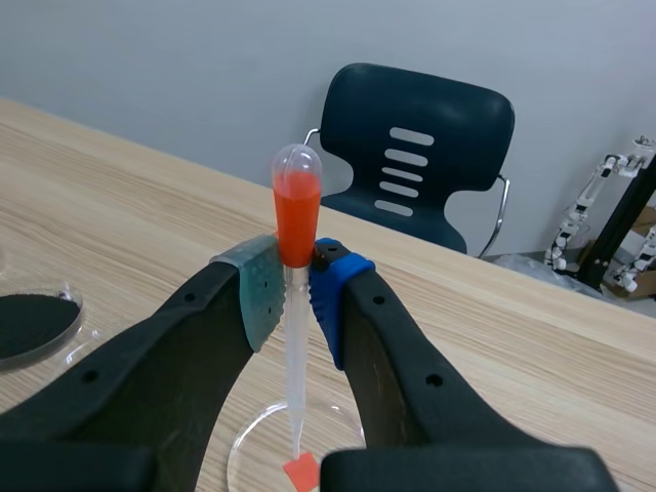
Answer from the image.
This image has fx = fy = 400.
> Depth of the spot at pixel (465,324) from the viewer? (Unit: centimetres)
36.7 cm
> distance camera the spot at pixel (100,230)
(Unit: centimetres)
41.2 cm
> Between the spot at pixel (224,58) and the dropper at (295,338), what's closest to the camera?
the dropper at (295,338)
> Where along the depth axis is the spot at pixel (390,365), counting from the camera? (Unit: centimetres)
6.6 cm
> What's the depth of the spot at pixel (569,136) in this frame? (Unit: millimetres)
1328 mm
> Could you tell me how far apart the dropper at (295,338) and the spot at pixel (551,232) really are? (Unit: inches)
67.7 in
